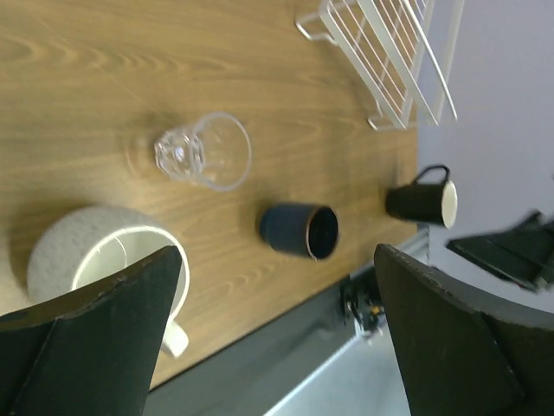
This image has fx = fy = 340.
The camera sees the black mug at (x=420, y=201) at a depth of 61 centimetres.
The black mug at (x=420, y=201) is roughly 11 centimetres across.
